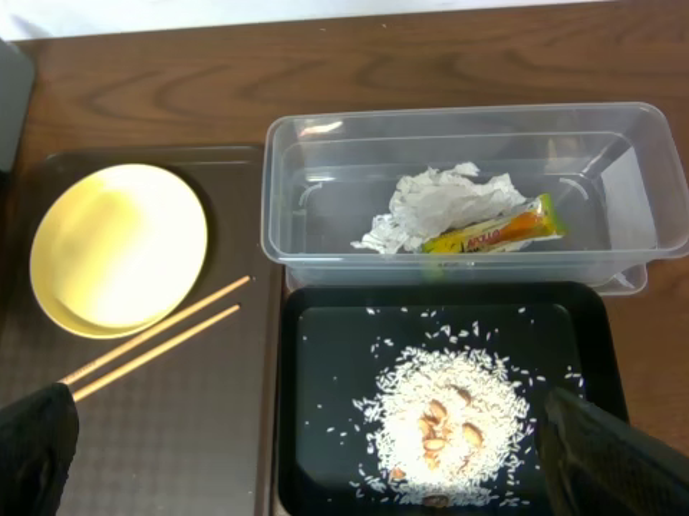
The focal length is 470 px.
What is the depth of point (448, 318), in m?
0.425
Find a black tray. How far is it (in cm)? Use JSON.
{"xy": [554, 336], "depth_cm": 40.9}
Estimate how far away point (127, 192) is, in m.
0.505
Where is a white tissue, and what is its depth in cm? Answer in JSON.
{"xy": [439, 201], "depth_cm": 44.0}
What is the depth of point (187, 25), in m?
0.580
